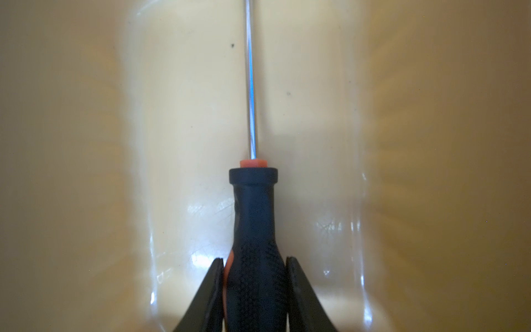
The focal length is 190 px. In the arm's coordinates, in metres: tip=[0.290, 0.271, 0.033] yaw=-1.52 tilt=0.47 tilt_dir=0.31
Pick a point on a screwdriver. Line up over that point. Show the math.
Screwdriver: at (255, 274)
Spot straight below the gripper: (258, 267)
Offset right in the image ≈ 0.001 m
Offset up in the image ≈ 0.006 m (as if seen from straight overhead; perspective puts the point's pixel below the landing spot)
Image right, in the arm's axes = (cos(yaw), sin(yaw)) = (cos(-1.52), sin(-1.52)) = (0.051, -0.999)
Image up, in the arm's axes = (-sin(yaw), cos(yaw)) = (0.999, 0.051)
Move = offset right * image right + offset up * image up = 0.001 * (0.051, -0.999) + 0.006 * (0.999, 0.051) = (0.006, -0.001) m
Target = tip + move = (0.290, 0.271) + (0.006, -0.001) = (0.296, 0.270) m
Length of the move = sqrt(0.006^2 + (-0.001)^2) = 0.006 m
Lined up already (within 0.02 m)? 0.006 < 0.02, so yes
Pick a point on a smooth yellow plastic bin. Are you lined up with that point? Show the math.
Smooth yellow plastic bin: at (83, 244)
Spot straight below the gripper: (258, 267)
Offset right in the image ≈ -0.079 m
Offset up in the image ≈ 0.014 m
Image right, in the arm's axes = (cos(yaw), sin(yaw)) = (cos(-1.52), sin(-1.52)) = (0.051, -0.999)
Image up, in the arm's axes = (-sin(yaw), cos(yaw)) = (0.999, 0.051)
Move = offset right * image right + offset up * image up = -0.079 * (0.051, -0.999) + 0.014 * (0.999, 0.051) = (0.010, 0.080) m
Target = tip + move = (0.290, 0.271) + (0.010, 0.080) = (0.300, 0.351) m
Length of the move = sqrt(0.010^2 + 0.080^2) = 0.081 m
Lined up (within 0.02 m)? 0.081 >= 0.02, so no
